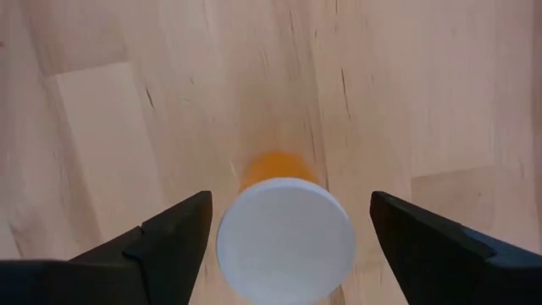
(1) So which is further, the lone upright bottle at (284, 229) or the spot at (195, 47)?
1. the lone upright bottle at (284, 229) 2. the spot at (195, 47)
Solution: 2. the spot at (195, 47)
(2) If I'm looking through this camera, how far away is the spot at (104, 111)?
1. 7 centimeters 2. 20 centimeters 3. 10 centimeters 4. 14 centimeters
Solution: 4. 14 centimeters
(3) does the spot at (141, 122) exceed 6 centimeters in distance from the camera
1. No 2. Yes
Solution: 2. Yes
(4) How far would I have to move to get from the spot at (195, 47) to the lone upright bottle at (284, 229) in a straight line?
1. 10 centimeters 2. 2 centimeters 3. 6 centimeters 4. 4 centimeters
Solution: 1. 10 centimeters
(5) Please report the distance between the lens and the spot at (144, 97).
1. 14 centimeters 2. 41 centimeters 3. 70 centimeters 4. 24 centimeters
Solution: 1. 14 centimeters
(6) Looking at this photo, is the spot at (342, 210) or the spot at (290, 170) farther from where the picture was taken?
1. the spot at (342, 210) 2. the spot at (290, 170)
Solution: 2. the spot at (290, 170)
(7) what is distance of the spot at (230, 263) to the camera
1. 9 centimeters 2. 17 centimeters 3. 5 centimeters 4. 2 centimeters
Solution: 1. 9 centimeters
